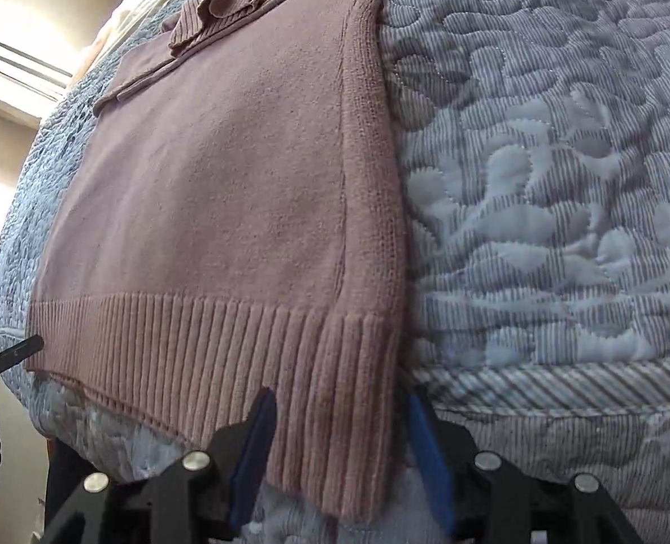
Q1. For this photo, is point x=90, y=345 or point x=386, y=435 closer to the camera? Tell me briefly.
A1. Point x=386, y=435, by the look of it.

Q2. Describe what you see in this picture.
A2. A dusty pink knitted garment with a wide ribbed hem lies on a blue-grey quilted bedspread, with black gripper fingers in front of it.

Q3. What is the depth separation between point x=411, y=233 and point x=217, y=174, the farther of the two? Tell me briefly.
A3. 58 mm.

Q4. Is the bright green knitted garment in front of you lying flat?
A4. It's lying flat, but it's dusty pink, not green.

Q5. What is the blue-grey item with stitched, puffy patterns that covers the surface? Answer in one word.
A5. Quilt

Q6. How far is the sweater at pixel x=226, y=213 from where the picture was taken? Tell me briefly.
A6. About 177 mm.

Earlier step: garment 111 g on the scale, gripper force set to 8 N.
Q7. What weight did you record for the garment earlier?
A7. 111 g

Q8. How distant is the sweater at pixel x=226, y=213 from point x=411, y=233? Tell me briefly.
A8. Estimated: 100 mm.

